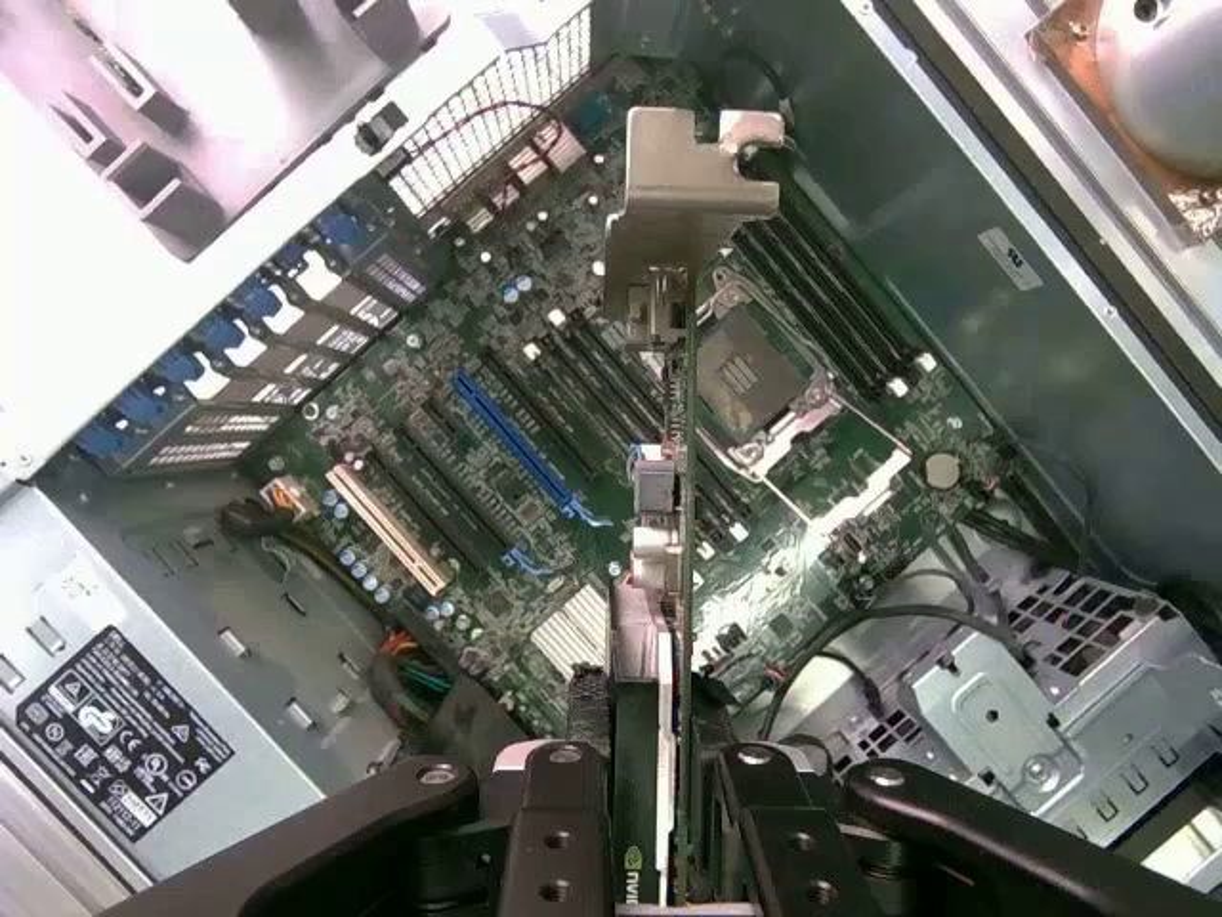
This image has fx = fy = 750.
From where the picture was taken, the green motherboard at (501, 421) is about 40.7 cm away.
